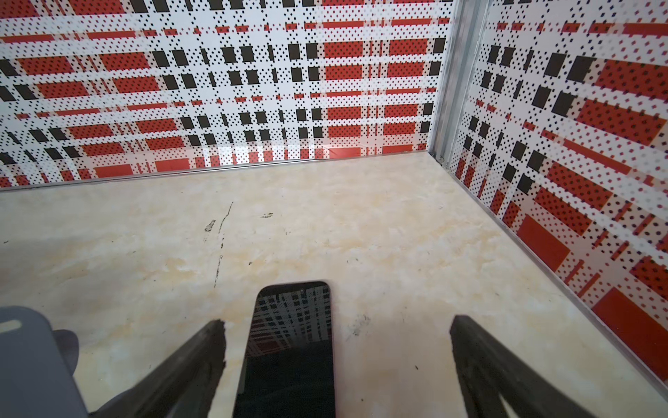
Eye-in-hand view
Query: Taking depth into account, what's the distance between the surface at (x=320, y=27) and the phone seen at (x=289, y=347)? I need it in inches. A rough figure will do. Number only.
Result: 17
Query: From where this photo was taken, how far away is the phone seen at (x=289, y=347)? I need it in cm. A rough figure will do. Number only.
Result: 20
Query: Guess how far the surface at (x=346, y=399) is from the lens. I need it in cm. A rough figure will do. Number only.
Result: 17
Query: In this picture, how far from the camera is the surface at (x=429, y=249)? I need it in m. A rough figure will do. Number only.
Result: 0.28
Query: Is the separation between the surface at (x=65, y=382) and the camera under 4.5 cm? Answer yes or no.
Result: No
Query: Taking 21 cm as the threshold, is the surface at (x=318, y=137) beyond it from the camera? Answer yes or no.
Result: Yes
